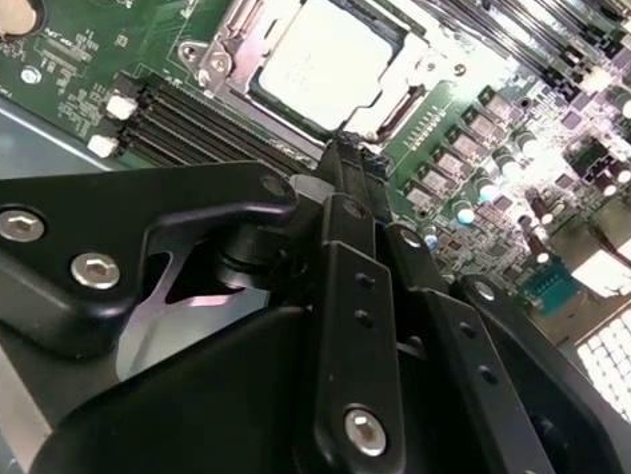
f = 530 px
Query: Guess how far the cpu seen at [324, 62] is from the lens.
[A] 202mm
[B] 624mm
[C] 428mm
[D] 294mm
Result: A
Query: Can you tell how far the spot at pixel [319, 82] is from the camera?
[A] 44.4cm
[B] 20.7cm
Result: B
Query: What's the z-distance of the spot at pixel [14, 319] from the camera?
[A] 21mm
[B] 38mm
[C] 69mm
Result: C
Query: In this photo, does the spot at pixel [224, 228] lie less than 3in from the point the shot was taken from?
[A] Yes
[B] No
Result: B
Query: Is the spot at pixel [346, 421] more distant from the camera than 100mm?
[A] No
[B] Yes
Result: A
